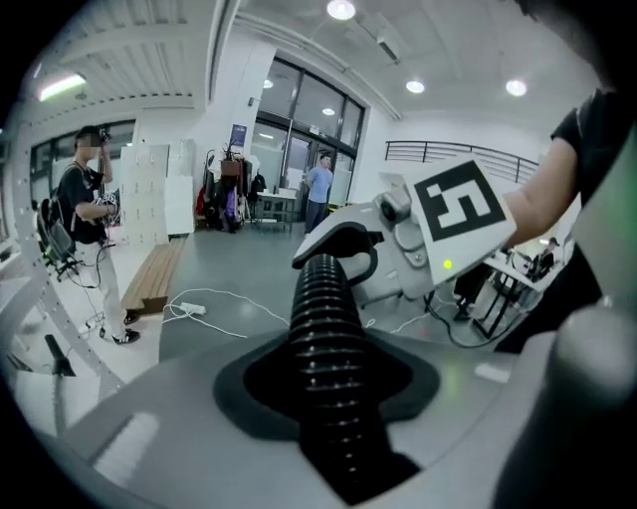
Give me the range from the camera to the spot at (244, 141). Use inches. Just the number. 100.4
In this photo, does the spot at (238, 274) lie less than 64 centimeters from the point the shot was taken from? No
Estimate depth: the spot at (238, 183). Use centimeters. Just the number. 256.8
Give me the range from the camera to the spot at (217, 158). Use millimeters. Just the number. 2108
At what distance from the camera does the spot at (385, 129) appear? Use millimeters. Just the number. 4669
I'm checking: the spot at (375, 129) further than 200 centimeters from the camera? Yes
